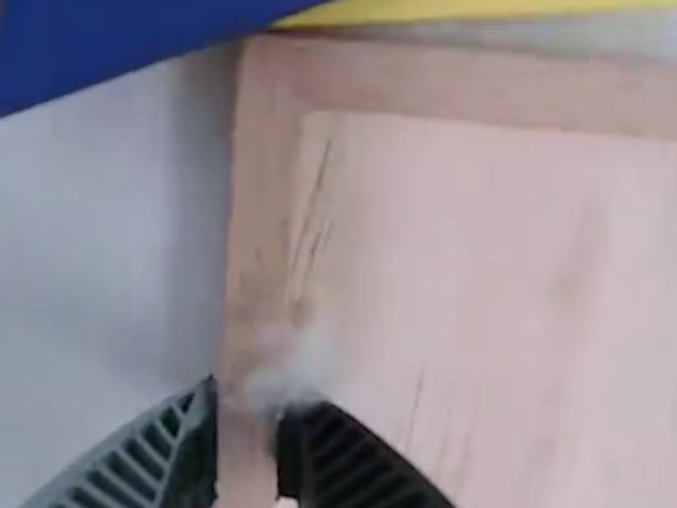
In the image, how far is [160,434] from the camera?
11.0 centimetres

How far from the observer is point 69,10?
4.12 inches

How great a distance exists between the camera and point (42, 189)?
0.373 feet

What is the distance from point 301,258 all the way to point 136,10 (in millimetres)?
48

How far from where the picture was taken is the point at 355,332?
13.4 cm

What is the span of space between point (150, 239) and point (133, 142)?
0.015 meters

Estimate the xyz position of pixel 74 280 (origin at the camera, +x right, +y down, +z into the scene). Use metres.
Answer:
(-0.042, 0.004, 0.117)

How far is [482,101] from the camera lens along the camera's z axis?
0.407 feet

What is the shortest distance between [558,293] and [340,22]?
0.197 feet

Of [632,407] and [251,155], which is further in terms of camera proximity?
[632,407]

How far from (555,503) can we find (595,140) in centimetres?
6.7

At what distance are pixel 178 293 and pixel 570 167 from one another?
0.222 ft

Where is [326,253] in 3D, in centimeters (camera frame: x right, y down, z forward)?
(-0.2, 0.0, 13.0)

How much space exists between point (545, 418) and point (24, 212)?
0.097 meters

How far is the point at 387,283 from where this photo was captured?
0.133 m

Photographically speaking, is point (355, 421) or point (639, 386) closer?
point (355, 421)

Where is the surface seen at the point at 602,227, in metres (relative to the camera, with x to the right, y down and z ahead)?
(0.044, -0.004, 0.133)

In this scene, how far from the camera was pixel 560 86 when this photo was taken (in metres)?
0.122

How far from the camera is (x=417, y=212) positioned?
0.427ft

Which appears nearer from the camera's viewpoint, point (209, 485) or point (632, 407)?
point (209, 485)

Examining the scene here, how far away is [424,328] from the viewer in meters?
0.136
